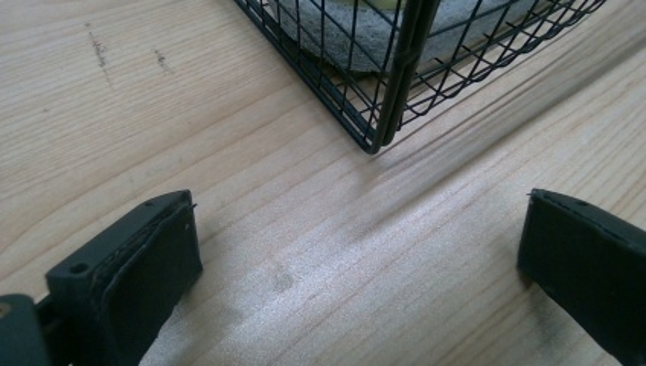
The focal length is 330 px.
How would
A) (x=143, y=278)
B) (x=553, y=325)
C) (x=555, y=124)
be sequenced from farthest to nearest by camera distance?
(x=555, y=124) → (x=553, y=325) → (x=143, y=278)

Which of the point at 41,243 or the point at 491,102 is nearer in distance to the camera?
the point at 41,243

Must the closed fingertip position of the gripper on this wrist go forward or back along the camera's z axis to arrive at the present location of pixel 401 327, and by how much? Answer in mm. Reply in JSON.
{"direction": "back", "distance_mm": 24}

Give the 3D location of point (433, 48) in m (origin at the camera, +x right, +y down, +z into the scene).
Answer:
(0.040, -0.049, 0.119)

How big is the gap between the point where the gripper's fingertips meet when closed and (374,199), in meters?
0.010

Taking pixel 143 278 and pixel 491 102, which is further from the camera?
pixel 491 102

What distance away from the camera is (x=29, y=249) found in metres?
0.099

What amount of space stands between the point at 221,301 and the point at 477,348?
7.0cm

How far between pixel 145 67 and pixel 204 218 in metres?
0.074

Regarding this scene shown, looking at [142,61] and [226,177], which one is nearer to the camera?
[226,177]

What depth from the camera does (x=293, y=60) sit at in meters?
0.130

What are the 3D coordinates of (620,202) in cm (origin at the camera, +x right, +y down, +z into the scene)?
(9.5, 0.6, 10.5)

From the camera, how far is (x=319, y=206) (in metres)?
0.105

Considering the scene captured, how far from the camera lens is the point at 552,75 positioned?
129 millimetres

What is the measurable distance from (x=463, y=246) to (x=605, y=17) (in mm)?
130

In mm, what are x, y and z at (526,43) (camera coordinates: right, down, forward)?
(79, -55, 128)

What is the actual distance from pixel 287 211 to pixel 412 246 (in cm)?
4.0

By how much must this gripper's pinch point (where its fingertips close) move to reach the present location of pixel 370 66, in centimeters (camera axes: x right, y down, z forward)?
(0.7, -4.8, 0.2)

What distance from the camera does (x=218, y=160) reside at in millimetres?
113

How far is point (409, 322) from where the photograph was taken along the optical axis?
3.53 inches

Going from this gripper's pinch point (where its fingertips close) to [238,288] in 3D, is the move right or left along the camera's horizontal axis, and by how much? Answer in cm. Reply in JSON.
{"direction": "left", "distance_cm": 3.4}

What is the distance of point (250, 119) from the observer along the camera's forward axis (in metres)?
0.121

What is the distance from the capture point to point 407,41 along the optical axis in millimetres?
69

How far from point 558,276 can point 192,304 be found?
93mm

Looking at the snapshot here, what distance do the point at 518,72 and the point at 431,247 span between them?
0.084 meters

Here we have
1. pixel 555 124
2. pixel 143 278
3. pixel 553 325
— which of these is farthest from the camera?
pixel 555 124

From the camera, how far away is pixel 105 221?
10.3 cm
